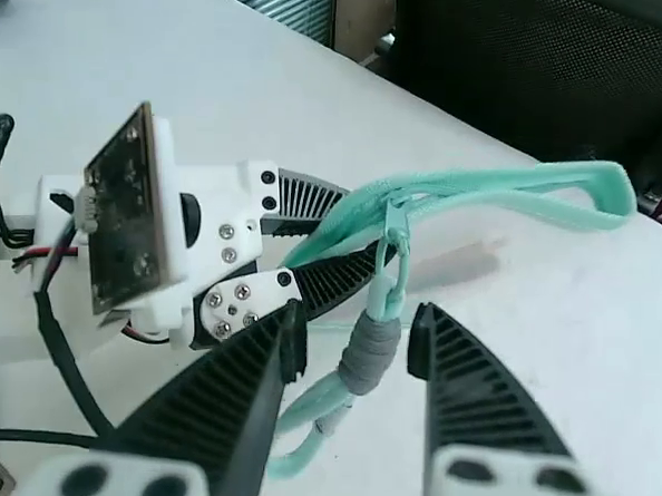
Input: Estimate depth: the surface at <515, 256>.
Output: It's roughly 45.0 cm from the lens.
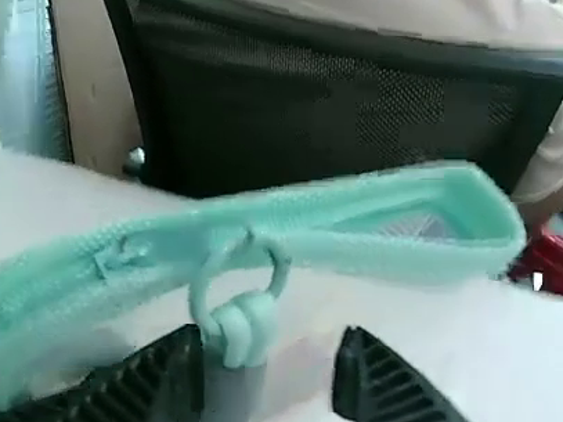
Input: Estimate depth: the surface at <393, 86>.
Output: It's roughly 55.0 cm from the lens.
